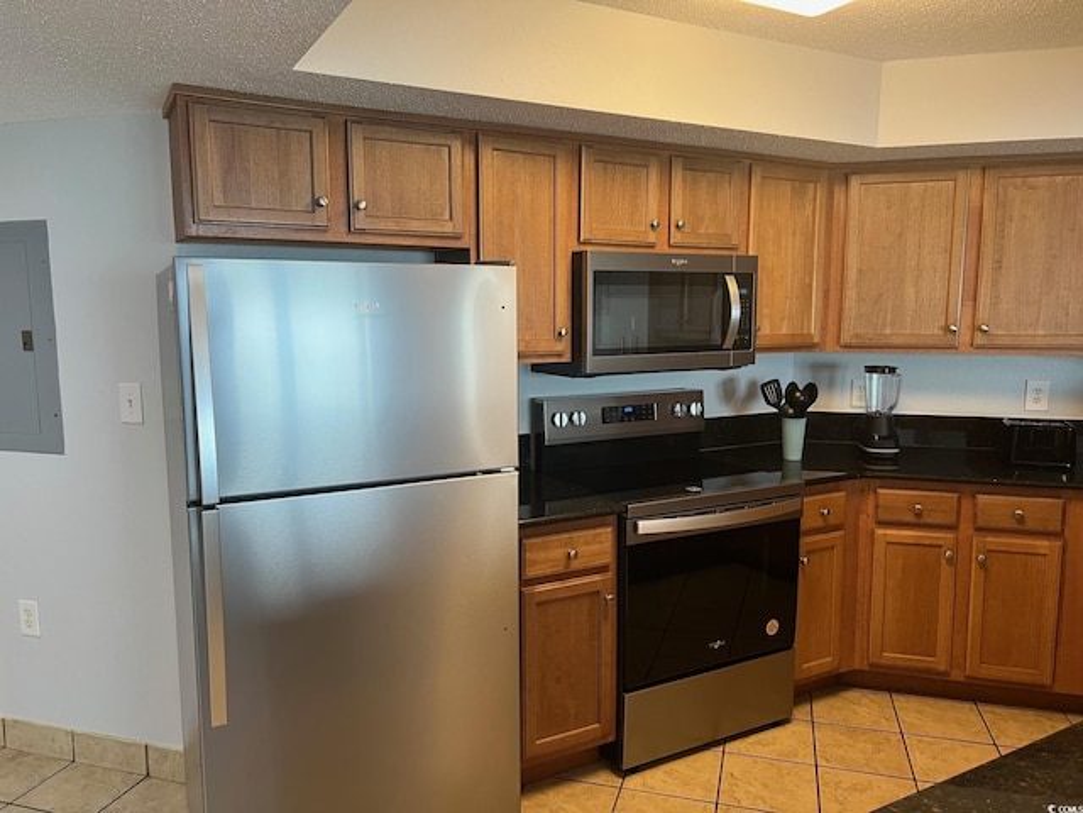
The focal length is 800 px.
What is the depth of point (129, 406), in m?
2.484
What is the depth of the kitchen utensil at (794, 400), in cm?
303.5
